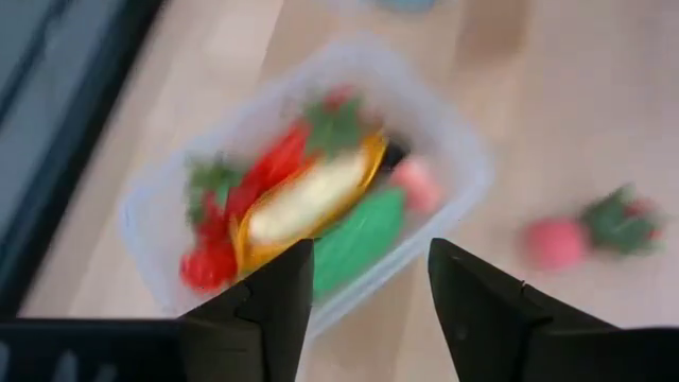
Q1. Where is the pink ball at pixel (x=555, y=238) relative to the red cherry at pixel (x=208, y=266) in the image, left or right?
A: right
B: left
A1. A

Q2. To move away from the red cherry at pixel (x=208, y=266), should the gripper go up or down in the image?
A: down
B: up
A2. B

